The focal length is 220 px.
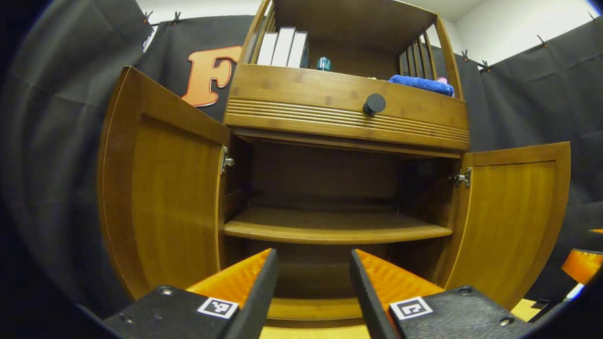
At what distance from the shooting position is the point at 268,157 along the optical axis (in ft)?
2.286

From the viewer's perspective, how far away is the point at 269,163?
27.52 inches

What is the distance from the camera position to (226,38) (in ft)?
2.421

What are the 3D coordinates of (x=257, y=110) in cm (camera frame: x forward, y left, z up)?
(37.7, 8.3, 12.1)

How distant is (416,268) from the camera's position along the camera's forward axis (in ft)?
1.814

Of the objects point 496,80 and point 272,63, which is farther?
point 496,80

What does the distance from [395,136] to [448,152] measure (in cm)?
15.1

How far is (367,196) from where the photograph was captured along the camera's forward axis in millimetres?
727

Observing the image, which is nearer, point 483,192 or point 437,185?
point 483,192

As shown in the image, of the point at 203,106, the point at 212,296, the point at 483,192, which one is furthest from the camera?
the point at 203,106

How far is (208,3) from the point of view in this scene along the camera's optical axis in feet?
3.697

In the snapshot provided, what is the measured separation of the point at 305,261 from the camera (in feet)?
2.459

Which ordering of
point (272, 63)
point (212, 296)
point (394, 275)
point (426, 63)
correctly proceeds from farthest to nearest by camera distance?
point (426, 63)
point (272, 63)
point (394, 275)
point (212, 296)

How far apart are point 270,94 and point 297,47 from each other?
204mm

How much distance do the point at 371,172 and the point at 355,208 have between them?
0.495ft

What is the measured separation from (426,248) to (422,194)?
0.189 m

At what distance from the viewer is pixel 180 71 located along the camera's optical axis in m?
0.735

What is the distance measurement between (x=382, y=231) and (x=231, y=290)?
17.19 inches

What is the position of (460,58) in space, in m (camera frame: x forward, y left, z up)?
(0.818, -0.891, 0.687)

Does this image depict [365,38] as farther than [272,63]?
Yes

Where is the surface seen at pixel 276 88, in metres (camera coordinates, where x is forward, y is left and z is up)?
(0.382, 0.049, 0.174)

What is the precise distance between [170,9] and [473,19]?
2.921 metres

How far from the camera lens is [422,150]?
40.3 cm
